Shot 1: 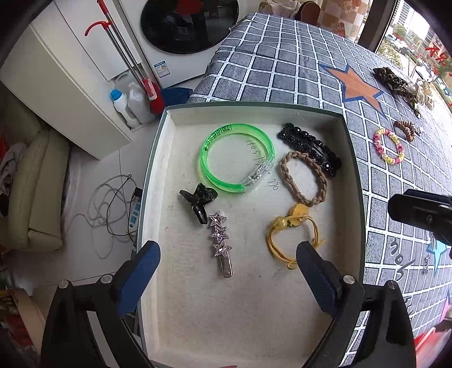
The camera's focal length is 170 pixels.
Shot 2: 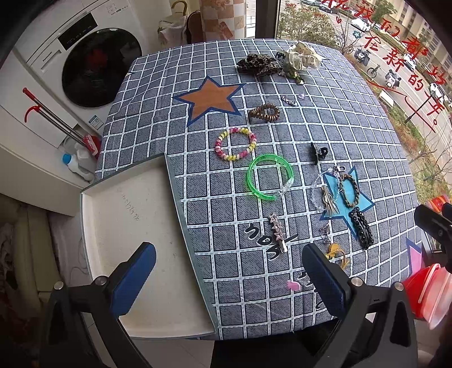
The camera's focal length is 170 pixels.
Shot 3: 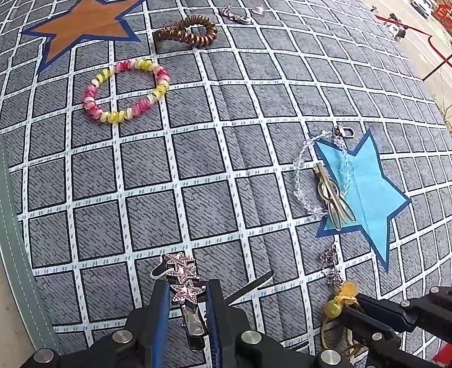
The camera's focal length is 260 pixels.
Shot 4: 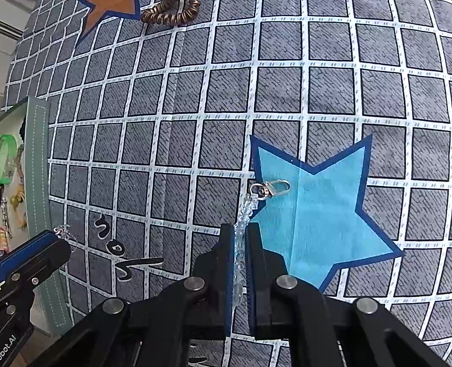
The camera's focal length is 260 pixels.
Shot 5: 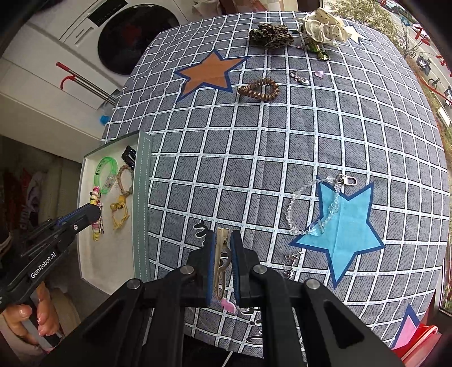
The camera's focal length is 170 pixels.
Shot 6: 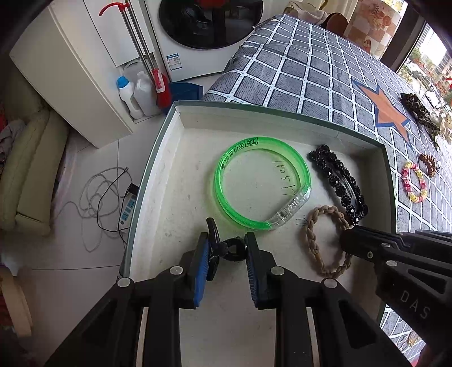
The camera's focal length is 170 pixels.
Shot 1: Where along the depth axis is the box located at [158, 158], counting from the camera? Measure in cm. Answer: 17.4
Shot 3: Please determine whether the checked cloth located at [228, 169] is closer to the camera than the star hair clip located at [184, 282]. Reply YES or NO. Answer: NO.
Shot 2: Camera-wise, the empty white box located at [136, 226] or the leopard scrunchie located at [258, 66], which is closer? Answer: empty white box
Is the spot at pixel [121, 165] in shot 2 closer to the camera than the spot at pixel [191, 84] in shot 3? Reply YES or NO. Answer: NO.
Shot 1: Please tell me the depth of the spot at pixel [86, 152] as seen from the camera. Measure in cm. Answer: 91.8
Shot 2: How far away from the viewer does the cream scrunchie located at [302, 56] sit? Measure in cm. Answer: 29.2
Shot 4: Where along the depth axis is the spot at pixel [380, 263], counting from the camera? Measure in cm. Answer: 15.6
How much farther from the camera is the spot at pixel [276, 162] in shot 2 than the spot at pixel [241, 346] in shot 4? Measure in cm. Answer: 10.3
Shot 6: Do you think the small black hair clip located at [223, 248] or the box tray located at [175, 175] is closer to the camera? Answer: small black hair clip
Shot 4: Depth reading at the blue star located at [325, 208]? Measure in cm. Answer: 17.0
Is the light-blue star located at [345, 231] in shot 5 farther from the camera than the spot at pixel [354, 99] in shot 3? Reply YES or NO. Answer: NO.
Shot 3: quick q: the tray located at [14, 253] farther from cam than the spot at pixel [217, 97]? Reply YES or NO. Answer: NO.
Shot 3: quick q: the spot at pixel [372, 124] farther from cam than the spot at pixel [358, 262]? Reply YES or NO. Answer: YES.
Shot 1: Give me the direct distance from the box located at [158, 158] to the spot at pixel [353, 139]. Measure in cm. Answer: 25.1
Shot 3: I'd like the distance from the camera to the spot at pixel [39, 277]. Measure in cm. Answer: 13.9
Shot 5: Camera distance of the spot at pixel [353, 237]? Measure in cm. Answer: 16.2
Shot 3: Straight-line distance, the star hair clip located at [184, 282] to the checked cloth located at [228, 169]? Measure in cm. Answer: 9.1
